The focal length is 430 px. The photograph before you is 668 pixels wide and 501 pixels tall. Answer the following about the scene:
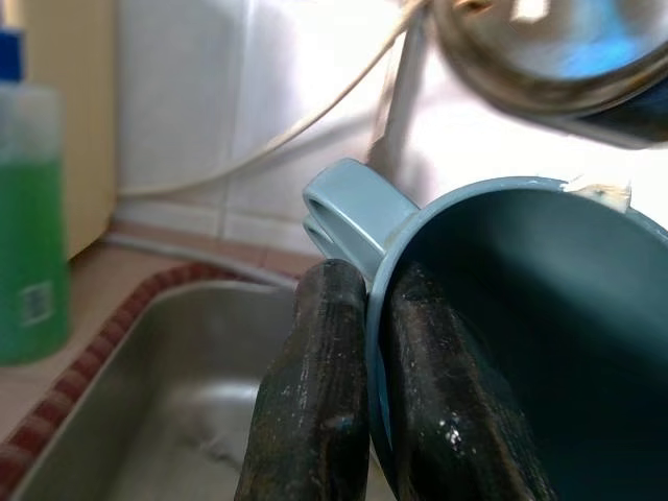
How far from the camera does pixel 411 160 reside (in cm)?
48.0

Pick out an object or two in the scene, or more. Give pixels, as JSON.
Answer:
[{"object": "mug", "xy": [532, 325]}]

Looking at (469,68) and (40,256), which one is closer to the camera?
(40,256)

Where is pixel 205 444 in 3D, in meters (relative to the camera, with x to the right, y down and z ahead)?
(-0.134, 0.200, 0.423)

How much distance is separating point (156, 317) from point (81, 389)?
11.4 cm

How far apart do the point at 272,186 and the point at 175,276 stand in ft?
0.486

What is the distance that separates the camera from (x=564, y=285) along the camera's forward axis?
0.328 feet

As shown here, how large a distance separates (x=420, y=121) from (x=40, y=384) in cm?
41.1

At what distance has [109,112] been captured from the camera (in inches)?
15.91

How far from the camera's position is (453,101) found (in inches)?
18.05

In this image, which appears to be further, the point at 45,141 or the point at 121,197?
the point at 121,197

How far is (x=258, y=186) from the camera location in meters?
0.483

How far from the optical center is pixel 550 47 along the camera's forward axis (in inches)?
15.03

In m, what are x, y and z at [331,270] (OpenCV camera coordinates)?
(-0.001, 0.004, 0.077)

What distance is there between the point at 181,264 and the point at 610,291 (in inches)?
16.00

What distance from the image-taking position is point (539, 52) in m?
0.386

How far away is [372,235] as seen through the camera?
0.270ft

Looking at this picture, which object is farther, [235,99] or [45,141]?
[235,99]
